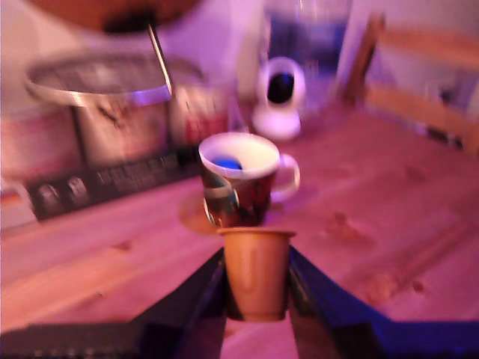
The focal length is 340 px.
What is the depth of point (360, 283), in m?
0.309
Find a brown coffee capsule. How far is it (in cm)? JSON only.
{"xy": [255, 271], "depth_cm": 10.5}
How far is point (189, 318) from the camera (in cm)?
8.2
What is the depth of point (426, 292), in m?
0.306
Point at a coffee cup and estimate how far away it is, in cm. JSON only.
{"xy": [241, 183], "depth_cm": 31.3}
